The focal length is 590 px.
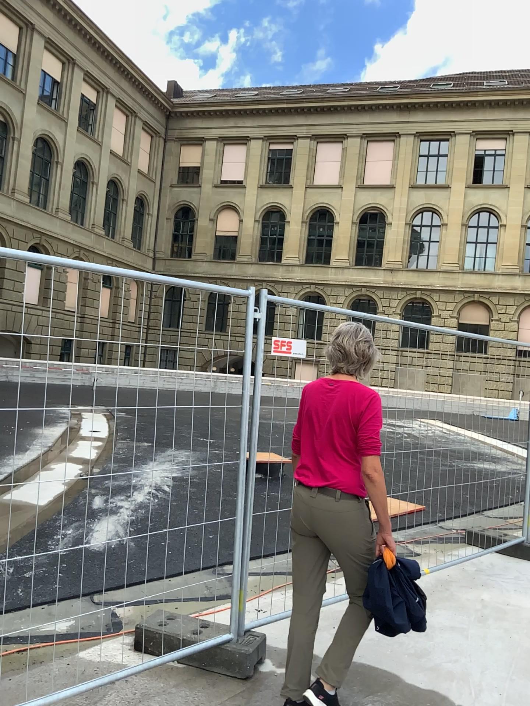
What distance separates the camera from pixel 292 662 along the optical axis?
8.44 feet

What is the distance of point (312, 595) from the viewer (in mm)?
2695

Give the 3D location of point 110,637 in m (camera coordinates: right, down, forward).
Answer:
(-0.86, 1.58, 3.24)

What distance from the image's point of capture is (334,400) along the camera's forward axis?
2574 millimetres

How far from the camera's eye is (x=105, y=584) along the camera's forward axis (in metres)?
3.80

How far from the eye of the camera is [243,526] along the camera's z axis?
10.1 feet

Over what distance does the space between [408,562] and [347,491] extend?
0.43m

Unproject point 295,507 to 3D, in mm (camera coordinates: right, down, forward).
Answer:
(131, 703, 2637)

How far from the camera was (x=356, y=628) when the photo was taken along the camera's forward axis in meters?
2.65

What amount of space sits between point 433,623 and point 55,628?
91.2 inches

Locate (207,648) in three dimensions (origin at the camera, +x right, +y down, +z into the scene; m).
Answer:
(-0.30, 1.52, 3.00)

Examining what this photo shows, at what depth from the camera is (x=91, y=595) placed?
12.3 ft

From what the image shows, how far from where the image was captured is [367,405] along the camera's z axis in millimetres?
2539

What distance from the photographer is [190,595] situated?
12.8 ft
